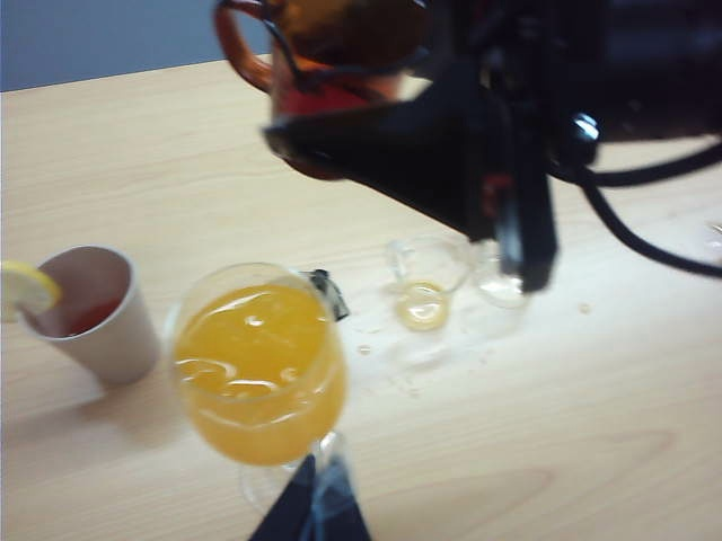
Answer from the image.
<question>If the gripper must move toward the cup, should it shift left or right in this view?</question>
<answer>Left</answer>
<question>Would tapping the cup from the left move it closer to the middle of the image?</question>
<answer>Yes</answer>
